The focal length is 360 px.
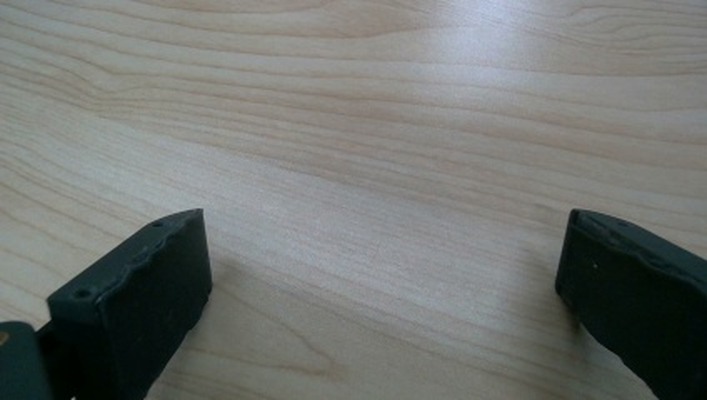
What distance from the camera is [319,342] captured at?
92 millimetres

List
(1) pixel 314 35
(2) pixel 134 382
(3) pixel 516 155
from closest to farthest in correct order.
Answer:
(2) pixel 134 382 → (3) pixel 516 155 → (1) pixel 314 35

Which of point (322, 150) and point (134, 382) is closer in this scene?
point (134, 382)

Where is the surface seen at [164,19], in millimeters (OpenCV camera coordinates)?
(-77, -73, 146)

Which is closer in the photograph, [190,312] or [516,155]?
[190,312]

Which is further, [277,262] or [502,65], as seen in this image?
[502,65]

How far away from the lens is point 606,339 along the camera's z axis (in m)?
0.072

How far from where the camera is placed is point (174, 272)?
0.233 feet

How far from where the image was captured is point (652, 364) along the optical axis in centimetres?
6.3

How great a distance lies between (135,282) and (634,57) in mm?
177

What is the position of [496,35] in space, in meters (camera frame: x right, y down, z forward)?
(0.056, -0.065, 0.142)

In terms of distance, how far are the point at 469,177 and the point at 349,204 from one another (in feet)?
0.127

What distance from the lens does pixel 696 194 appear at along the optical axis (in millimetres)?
111

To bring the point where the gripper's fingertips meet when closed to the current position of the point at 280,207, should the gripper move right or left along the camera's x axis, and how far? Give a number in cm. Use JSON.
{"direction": "left", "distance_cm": 3.0}

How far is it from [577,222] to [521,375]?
0.132 feet

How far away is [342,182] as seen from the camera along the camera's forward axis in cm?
11.2

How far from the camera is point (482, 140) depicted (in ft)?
0.392

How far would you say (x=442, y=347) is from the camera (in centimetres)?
9.1

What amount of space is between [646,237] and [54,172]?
158 mm

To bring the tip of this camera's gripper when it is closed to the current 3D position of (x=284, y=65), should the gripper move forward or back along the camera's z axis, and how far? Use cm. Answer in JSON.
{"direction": "forward", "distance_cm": 2.2}

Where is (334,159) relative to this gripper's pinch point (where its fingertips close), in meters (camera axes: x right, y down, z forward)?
(-0.015, -0.019, 0.004)

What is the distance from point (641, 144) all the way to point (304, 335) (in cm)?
12.3

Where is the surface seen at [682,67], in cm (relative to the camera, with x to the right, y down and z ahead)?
(12.3, -4.9, 13.5)

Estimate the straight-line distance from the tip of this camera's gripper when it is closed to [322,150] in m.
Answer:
0.030

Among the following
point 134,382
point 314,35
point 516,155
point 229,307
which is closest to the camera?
point 134,382

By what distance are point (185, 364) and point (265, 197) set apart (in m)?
0.049

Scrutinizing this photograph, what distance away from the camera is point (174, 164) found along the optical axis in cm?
11.5
